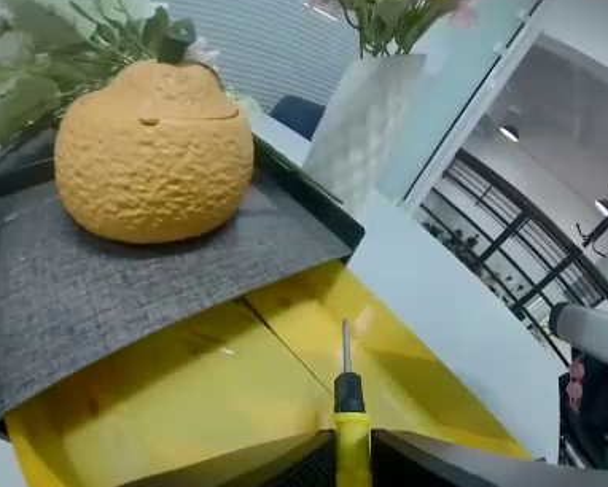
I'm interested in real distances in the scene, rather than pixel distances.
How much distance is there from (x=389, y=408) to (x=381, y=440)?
2.92 inches

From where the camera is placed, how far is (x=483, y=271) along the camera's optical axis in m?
1.472

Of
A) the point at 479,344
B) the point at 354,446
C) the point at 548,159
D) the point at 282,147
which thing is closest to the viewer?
the point at 354,446

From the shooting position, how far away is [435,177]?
1709mm

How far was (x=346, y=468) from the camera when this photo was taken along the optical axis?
74 millimetres

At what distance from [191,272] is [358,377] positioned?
0.094 meters

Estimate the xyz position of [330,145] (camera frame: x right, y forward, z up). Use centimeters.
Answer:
(2.0, 20.4, 8.3)

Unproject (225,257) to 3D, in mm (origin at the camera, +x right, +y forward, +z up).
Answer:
(-39, 121, -6)

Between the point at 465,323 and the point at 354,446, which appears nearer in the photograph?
the point at 354,446

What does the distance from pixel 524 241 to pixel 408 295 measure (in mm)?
1716

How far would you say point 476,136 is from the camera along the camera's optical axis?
308.2 cm

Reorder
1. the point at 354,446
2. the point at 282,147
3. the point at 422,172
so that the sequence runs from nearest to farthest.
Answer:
the point at 354,446, the point at 282,147, the point at 422,172

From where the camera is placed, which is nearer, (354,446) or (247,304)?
(354,446)

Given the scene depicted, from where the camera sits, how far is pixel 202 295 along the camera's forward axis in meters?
0.100

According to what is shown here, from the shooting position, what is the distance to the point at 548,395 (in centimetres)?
18.2

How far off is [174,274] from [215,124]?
0.064m

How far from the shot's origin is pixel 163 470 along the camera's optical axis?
7.6 centimetres

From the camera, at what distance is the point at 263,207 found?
166 millimetres

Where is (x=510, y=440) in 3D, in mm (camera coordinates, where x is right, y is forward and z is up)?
(135, 85, -123)

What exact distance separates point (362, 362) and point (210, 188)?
0.481 ft

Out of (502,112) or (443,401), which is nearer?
(443,401)

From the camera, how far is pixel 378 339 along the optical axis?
0.155m

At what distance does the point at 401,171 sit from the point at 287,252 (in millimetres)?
1929
